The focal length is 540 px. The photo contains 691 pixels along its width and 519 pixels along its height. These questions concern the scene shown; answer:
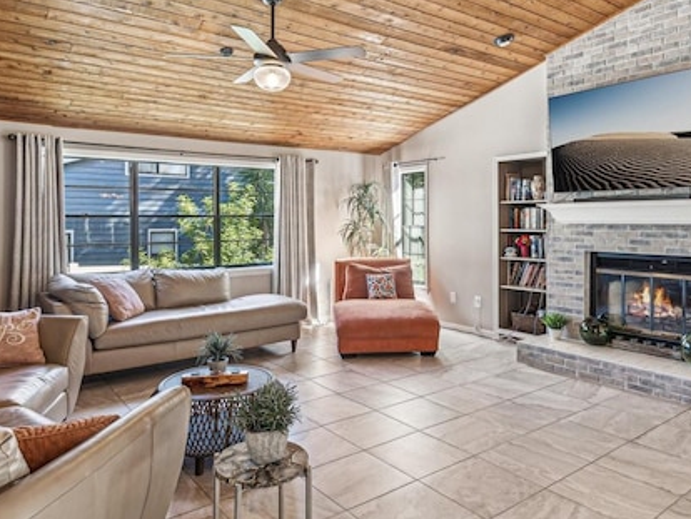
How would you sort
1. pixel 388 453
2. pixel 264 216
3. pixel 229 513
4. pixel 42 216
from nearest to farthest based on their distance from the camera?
pixel 229 513 → pixel 388 453 → pixel 42 216 → pixel 264 216

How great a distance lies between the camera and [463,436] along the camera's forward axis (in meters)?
3.45

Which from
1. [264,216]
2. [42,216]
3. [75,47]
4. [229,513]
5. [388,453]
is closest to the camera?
[229,513]

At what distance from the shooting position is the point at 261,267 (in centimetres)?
677

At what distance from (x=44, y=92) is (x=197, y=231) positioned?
8.45 feet

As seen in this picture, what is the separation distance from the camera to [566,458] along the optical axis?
3.12m

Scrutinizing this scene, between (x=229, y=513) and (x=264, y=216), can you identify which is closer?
(x=229, y=513)

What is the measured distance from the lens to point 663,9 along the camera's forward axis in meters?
4.25

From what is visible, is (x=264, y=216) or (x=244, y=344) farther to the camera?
(x=264, y=216)

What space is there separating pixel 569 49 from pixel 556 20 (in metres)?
0.49

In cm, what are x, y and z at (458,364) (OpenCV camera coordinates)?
(106, 97, 504)

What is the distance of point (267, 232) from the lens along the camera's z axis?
23.5ft

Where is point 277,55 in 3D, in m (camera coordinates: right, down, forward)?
(-0.40, -1.22, 3.15)

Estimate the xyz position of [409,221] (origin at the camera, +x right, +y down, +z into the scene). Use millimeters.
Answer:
(866, -524, 7117)

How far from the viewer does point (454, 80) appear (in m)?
5.46

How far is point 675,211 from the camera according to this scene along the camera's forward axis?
4.19 metres

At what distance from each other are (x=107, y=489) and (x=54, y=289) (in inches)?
141

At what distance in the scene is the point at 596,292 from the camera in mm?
4982

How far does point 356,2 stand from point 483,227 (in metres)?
3.07

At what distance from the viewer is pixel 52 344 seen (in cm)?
363

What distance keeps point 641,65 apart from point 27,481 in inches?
198

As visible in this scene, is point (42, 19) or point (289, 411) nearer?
point (289, 411)

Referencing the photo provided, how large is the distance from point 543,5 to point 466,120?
195cm
